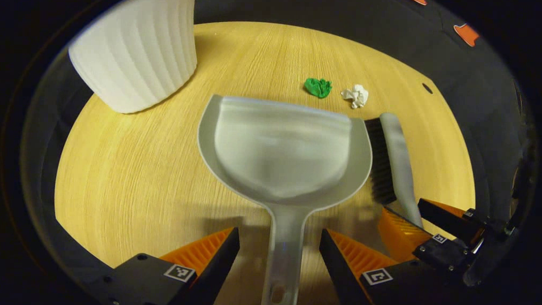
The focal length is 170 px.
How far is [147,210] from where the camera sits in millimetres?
156

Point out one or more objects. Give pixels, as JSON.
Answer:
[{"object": "dustpan", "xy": [284, 155]}, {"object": "wooden table", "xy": [151, 182]}, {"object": "white bin", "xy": [137, 48]}]

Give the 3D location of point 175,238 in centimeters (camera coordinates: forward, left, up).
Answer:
(14.8, 11.0, -10.7)

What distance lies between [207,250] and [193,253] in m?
0.011

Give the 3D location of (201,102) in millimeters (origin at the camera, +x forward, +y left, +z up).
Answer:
(218, 98, 81)

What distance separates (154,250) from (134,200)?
0.246 feet

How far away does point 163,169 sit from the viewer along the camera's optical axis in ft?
0.585

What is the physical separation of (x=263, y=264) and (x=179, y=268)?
0.111 meters

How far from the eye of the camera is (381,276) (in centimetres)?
5.3

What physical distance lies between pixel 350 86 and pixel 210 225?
319 millimetres

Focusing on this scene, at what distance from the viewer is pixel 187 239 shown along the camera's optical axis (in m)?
0.149

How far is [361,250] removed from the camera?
89 millimetres

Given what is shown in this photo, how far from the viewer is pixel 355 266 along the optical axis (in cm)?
7.3

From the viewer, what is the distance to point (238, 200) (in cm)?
17.3

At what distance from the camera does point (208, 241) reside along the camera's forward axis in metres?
0.105
